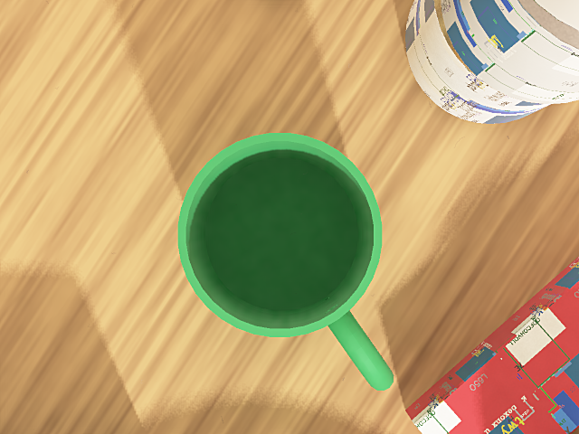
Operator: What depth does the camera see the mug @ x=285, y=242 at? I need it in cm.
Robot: 51.2 centimetres
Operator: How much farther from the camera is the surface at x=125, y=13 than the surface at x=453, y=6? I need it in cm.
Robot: 14.0 centimetres
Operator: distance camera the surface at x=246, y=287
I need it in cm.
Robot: 51.2 centimetres
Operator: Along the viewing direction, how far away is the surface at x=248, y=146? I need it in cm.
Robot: 41.7 centimetres
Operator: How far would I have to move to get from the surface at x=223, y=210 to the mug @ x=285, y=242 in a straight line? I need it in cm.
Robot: 3.0 centimetres
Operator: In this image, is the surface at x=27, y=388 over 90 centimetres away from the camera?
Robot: no
